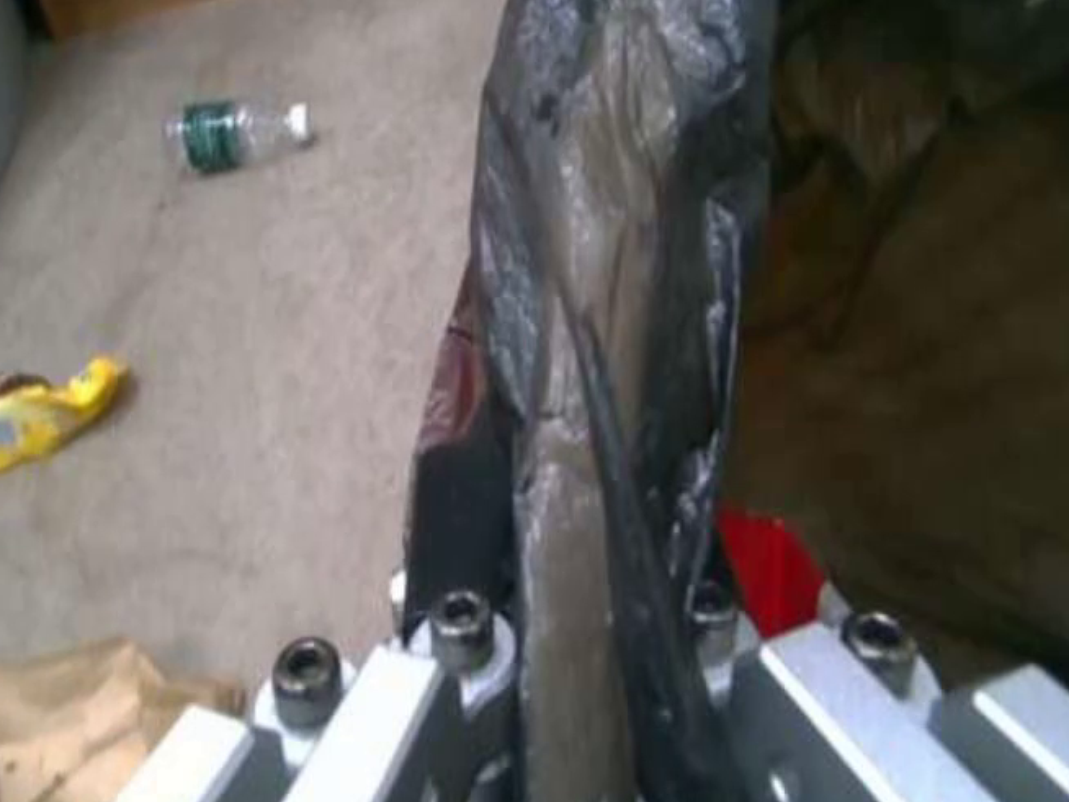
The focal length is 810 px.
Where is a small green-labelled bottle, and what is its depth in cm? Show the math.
Location: (223, 133)
Endpoints: (169, 145), (310, 117)
Size in pixels = √((310 − 169)² + (145 − 117)²) = 144 px
Physical size ≈ 17.9 cm
Depth = focal length × physical size ÷ size in pixels = 810 × 17.9 ÷ 144 = 100.7 cm
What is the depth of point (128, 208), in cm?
100.0
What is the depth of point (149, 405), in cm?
78.8
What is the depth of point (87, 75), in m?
1.214
